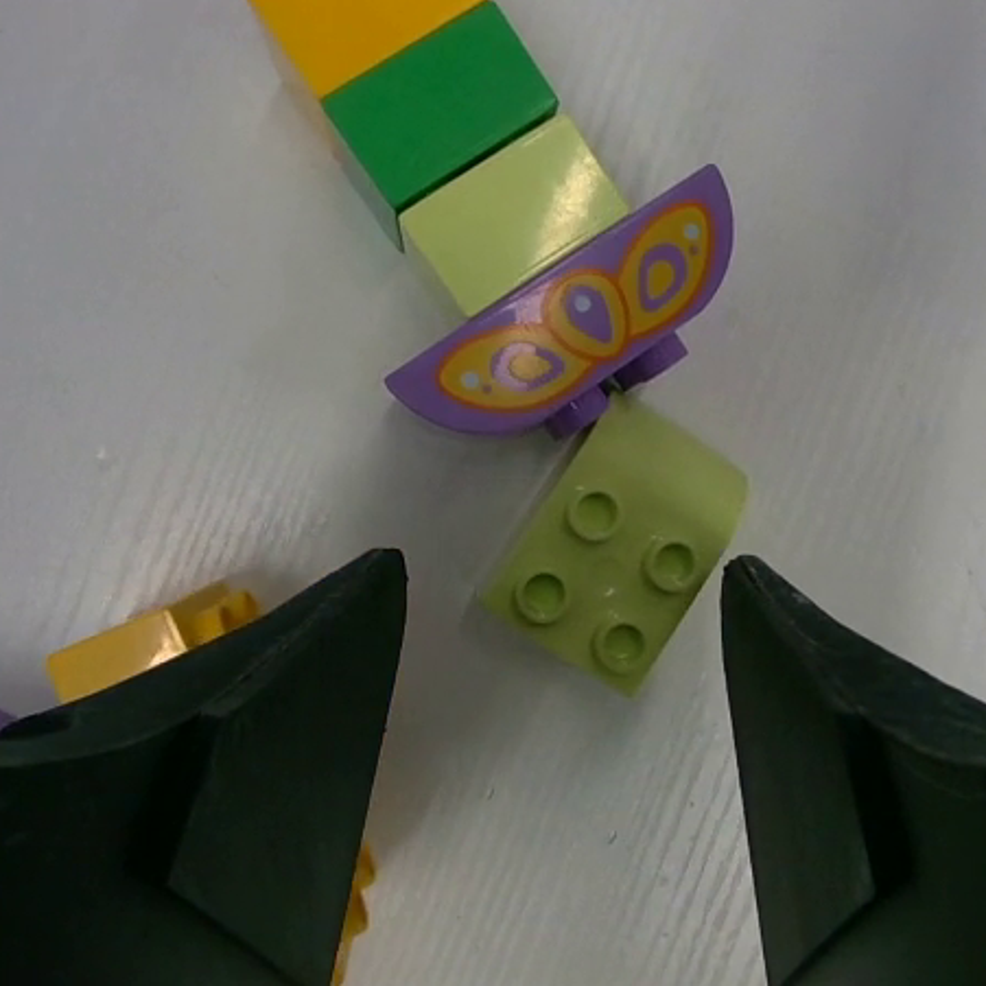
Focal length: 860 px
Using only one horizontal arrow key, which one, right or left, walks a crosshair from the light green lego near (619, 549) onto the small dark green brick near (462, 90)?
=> left
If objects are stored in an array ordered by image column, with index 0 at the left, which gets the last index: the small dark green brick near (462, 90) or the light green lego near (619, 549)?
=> the light green lego
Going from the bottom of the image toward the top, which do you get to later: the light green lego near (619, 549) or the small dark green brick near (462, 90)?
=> the small dark green brick
